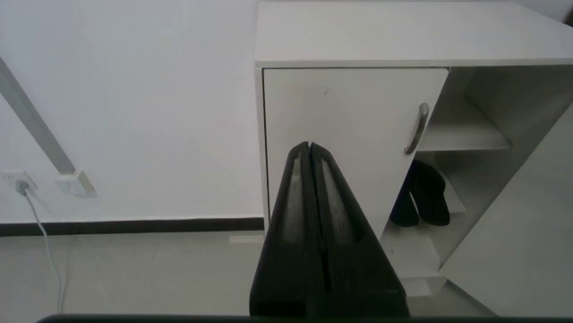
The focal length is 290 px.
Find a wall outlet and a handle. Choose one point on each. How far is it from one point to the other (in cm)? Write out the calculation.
Wall outlet: at (74, 184), depth ≈ 79.4 cm
Handle: at (424, 109), depth ≈ 38.0 cm
Difference in the image plane ≈ 76.6 cm
Depth difference = 79.4 - 38.0 = 41.4 cm
Distance = sqrt(difference in the image plane^2 + depth difference^2) = sqrt(76.6^2 + 41.4^2) = 87.1 cm
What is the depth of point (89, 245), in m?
0.94
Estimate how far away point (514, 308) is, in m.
0.67
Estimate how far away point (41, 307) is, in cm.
83.0
